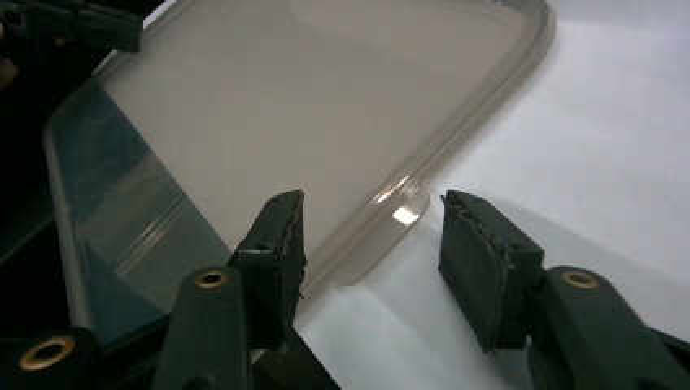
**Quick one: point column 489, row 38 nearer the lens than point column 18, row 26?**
Yes.

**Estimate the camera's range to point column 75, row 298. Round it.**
0.17 m or so.

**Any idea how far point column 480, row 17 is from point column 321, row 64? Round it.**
About 0.08 m.

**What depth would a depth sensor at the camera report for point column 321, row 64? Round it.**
That's 0.19 m.

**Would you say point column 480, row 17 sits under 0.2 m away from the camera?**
Yes.

